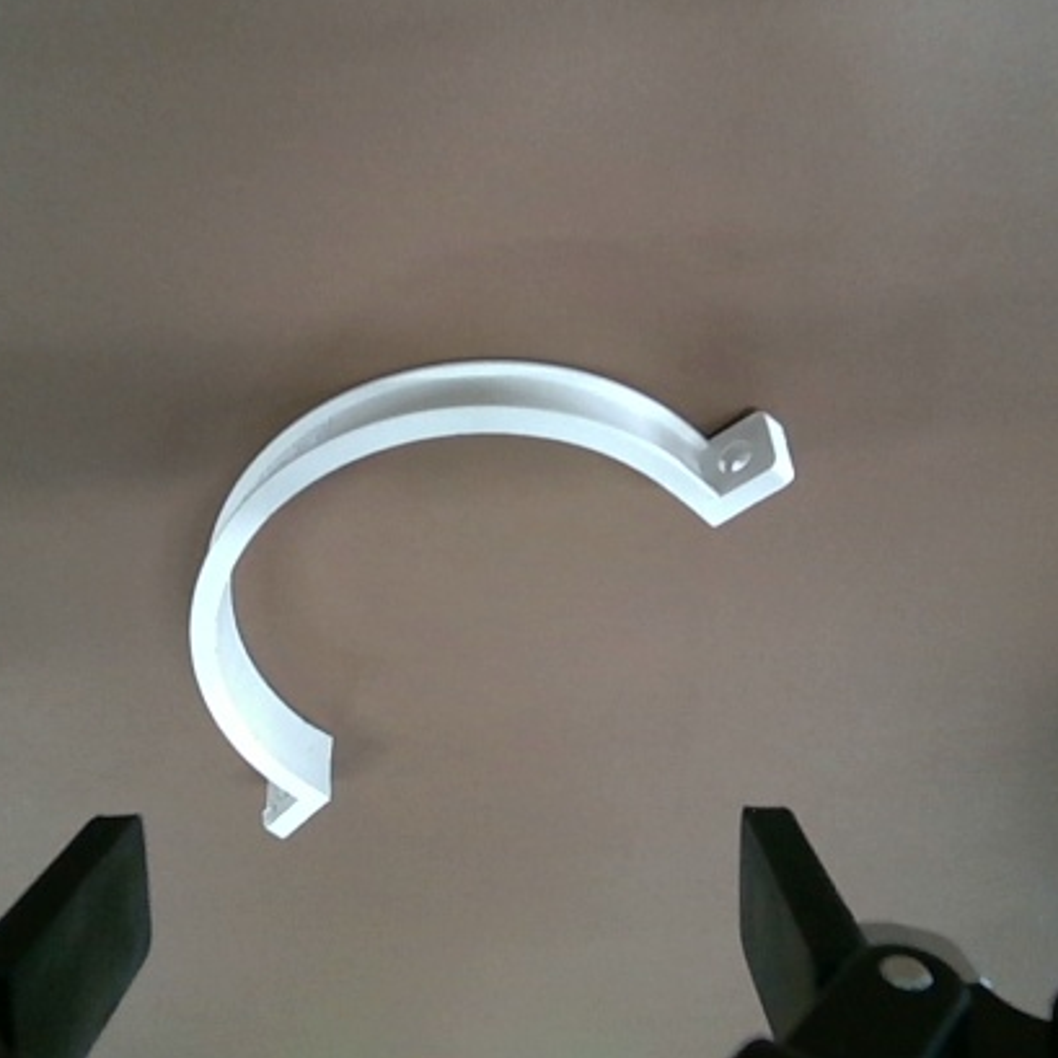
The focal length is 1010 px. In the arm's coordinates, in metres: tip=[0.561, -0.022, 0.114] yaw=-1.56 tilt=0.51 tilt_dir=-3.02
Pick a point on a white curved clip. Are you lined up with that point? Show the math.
White curved clip: pixel (456, 397)
Going straight down, the gripper lands at: (440, 427)
Error right in the picture ≈ 0.004 m
Error up in the picture ≈ 0.017 m
Picture right, in the arm's axes = (cos(yaw), sin(yaw)) = (cos(-1.56), sin(-1.56)) = (0.011, -1.000)
Picture up, in the arm's axes = (-sin(yaw), cos(yaw)) = (1.000, 0.011)
Move = error right × picture right + error up × picture up = 0.004 × (0.011, -1.000) + 0.017 × (1.000, 0.011) = (0.017, -0.004) m
New position = tip + move = (0.561, -0.022) + (0.017, -0.004) = (0.578, -0.026) m
Distance to move = √(0.017² + (-0.004)²) = 0.017 m
Lined up (within 0.02 m)? 0.017 < 0.02, so yes
